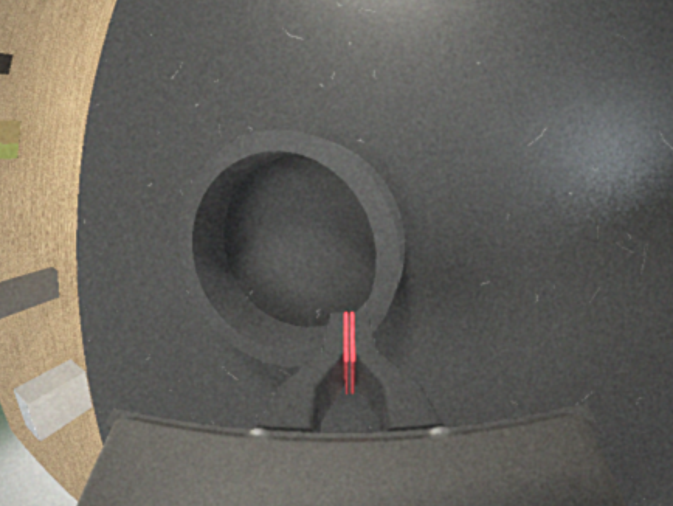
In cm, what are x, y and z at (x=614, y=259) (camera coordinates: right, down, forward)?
(11.5, 0.3, 11.2)

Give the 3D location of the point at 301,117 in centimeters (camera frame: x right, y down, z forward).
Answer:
(-1.5, -5.6, 13.7)

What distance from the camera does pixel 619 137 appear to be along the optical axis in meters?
0.102

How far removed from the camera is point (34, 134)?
1550 millimetres

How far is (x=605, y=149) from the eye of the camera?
0.345 feet

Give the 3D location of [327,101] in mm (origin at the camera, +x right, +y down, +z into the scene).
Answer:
(-4, -61, 132)

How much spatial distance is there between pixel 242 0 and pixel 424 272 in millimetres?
151

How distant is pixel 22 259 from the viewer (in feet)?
5.998

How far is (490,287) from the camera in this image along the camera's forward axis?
5.10 inches

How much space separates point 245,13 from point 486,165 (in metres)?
0.128

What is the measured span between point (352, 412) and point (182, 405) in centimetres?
11.4

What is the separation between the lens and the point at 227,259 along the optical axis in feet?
0.525

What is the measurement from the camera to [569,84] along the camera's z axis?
4.10 inches

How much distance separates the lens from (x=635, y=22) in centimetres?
8.6

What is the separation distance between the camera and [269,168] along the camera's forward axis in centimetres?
14.5
